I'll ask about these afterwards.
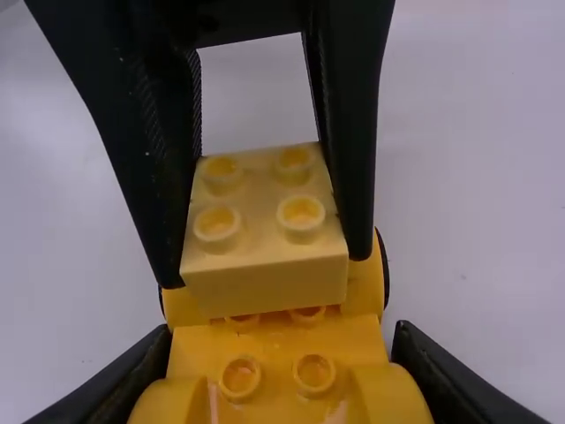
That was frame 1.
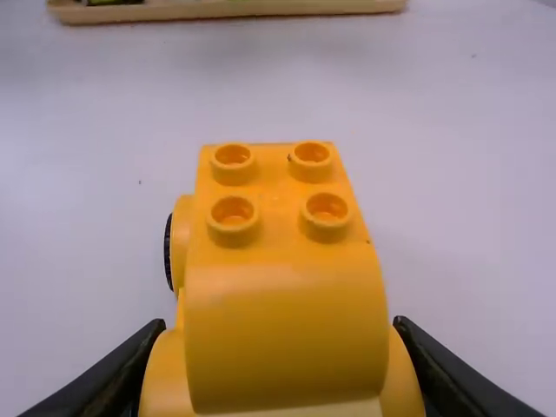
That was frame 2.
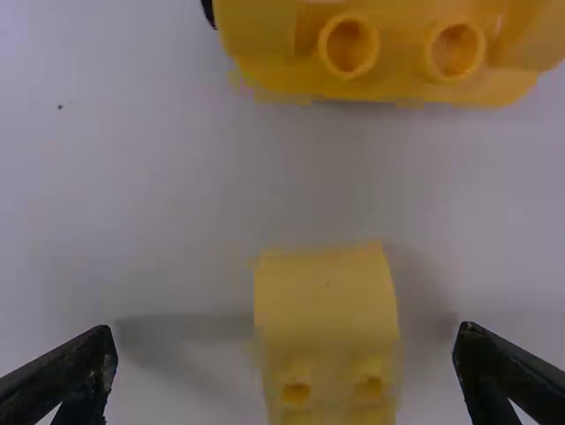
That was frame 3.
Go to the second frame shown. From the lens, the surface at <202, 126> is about twenty-one centimetres away.
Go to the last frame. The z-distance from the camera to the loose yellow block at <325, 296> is seven centimetres.
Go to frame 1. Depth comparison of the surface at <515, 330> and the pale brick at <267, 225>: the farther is the surface at <515, 330>.
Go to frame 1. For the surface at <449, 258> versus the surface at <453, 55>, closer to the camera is the surface at <449, 258>.
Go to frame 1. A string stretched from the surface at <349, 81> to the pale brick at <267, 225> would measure three centimetres.
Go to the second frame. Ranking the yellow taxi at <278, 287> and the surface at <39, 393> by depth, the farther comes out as the surface at <39, 393>.
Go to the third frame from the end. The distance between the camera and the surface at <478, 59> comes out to twenty-one centimetres.
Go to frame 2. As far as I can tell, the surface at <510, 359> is eleven centimetres from the camera.
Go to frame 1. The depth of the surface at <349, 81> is six centimetres.
